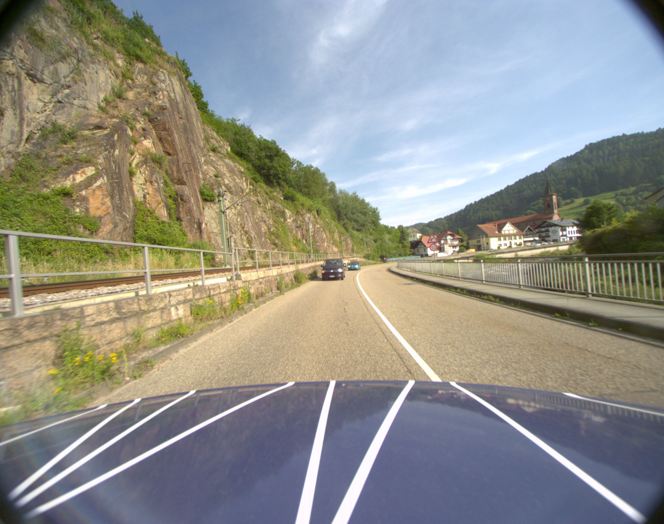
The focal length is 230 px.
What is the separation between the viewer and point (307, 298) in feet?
36.5

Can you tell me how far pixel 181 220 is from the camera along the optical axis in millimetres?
20132

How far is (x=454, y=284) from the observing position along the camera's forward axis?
447 inches

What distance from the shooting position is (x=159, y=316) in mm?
4845

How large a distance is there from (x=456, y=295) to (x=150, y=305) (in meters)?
10.1

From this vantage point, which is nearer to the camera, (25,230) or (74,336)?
(74,336)

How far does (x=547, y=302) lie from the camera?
260 inches

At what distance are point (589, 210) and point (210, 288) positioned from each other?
225 feet

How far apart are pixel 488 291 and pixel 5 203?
20.9m

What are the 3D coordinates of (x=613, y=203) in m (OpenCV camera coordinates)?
(53.83, -11.77, 44.86)

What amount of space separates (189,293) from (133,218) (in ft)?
49.8

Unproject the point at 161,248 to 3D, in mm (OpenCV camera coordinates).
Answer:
(-12692, -1202, 17261)

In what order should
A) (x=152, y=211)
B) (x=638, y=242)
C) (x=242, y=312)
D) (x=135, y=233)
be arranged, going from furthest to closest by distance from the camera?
1. (x=638, y=242)
2. (x=152, y=211)
3. (x=135, y=233)
4. (x=242, y=312)

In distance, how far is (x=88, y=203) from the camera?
1299 cm

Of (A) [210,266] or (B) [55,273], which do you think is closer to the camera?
(B) [55,273]

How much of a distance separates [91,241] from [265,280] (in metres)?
9.63

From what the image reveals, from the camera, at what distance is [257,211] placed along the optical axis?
3848 centimetres

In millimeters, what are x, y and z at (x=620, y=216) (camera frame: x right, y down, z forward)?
(50902, -8605, 41376)

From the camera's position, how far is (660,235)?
30879 millimetres

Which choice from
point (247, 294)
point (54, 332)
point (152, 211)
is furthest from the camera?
point (152, 211)

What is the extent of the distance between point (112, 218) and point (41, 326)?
15.0 meters

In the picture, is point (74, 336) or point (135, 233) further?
point (135, 233)

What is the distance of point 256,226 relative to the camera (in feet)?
112
